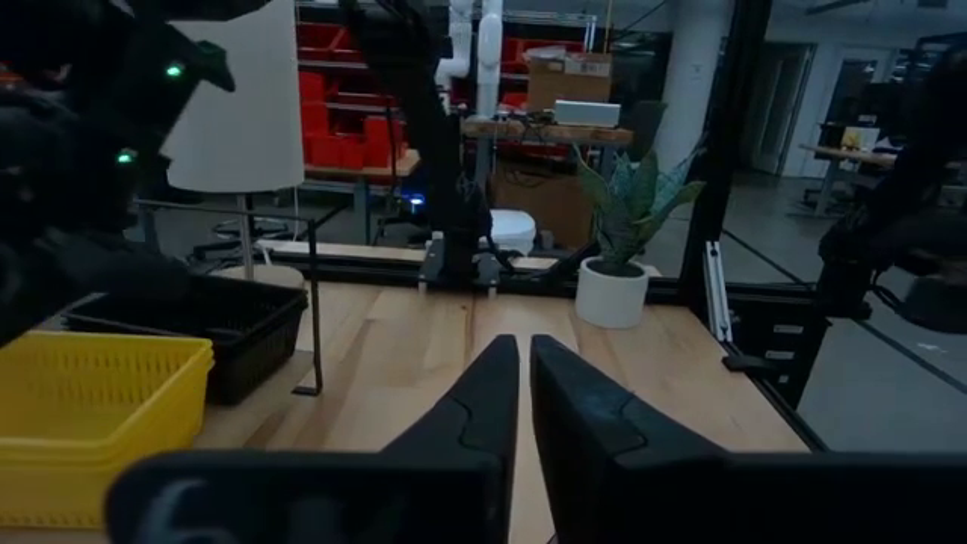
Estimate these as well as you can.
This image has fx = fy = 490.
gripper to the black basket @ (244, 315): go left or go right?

Left.

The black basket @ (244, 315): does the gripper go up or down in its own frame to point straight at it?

Down.

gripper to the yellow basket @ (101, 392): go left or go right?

Left.

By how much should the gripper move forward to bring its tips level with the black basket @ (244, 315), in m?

0.326 m.

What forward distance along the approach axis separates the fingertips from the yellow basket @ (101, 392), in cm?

22.2 cm.

